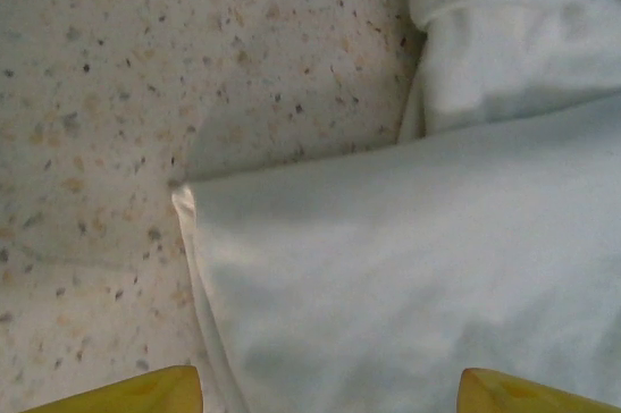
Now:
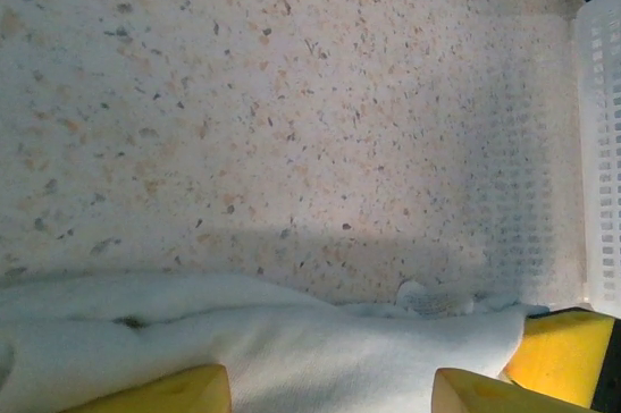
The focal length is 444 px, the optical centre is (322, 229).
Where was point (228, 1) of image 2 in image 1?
out of view
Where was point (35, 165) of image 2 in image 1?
out of view
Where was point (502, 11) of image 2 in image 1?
out of view
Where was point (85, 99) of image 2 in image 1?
out of view
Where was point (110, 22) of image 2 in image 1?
out of view
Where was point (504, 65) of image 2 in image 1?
out of view
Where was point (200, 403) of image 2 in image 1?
on the gripper
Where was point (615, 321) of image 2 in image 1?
out of view
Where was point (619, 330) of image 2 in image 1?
out of view
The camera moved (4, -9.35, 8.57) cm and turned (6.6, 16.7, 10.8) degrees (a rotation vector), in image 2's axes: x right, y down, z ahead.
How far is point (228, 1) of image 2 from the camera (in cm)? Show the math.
Match in image 1: out of view, so can't triangulate
Depth by eye ≈ 11.8 cm
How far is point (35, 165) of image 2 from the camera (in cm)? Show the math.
Match in image 1: out of view, so can't triangulate
Depth by eye ≈ 8.3 cm
